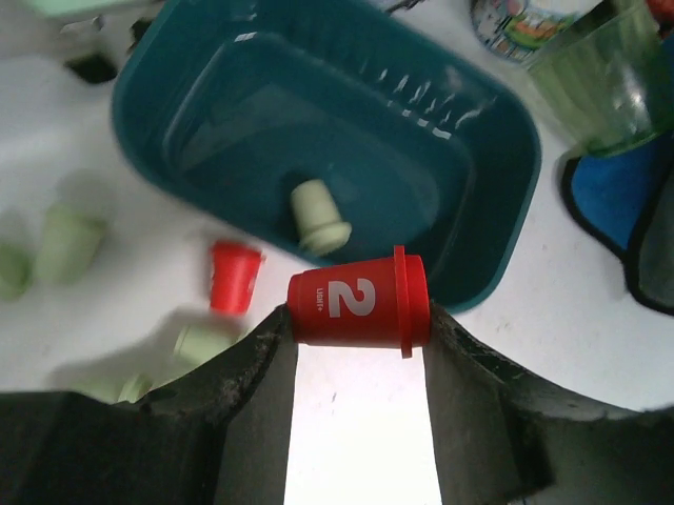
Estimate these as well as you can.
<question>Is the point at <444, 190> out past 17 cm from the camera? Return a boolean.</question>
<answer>true</answer>
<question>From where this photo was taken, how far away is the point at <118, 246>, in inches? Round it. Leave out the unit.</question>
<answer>10</answer>
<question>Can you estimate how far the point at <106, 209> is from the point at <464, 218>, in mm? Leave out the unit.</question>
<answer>250</answer>
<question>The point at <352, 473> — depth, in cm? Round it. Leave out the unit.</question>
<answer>28</answer>
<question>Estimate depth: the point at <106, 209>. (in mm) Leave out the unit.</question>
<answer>265</answer>
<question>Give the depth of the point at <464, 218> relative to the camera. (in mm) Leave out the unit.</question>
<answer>311</answer>
